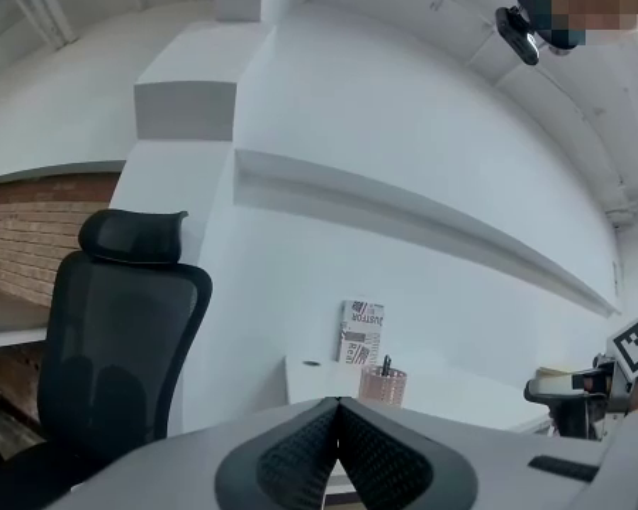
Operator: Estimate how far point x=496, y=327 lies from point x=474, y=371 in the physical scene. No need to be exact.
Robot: 31 centimetres.
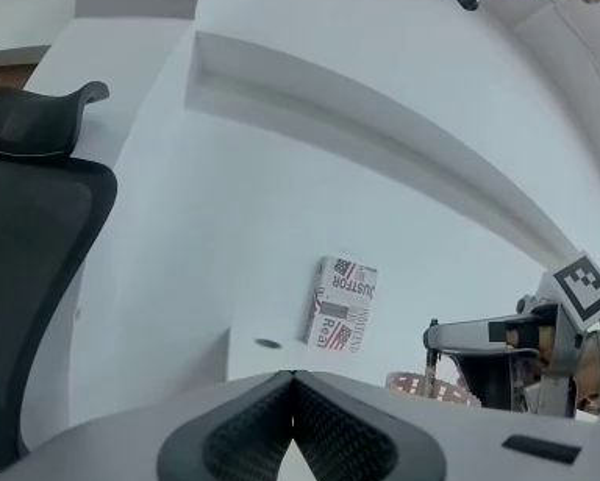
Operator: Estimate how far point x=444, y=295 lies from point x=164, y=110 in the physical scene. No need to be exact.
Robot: 107 centimetres.
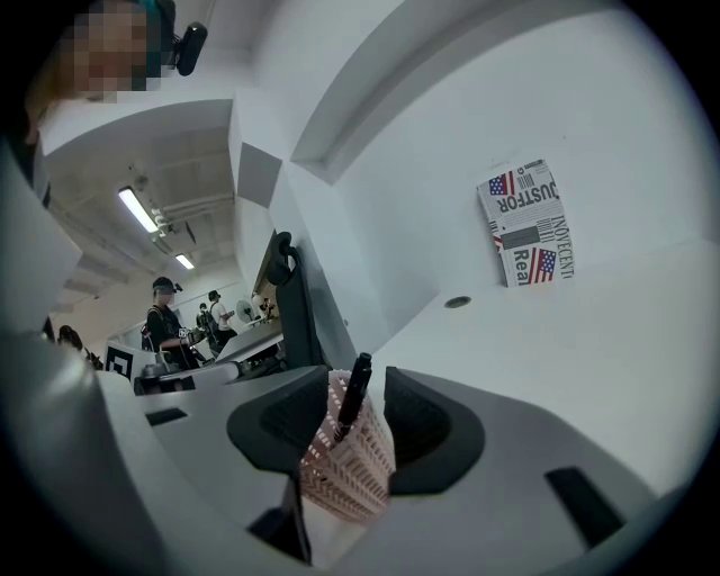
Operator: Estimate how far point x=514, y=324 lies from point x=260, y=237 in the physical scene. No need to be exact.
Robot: 190 centimetres.
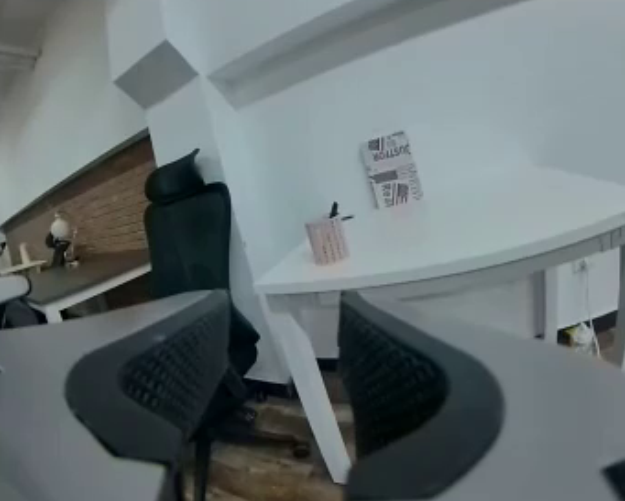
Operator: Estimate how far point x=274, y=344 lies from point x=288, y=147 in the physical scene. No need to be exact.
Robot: 83 centimetres.
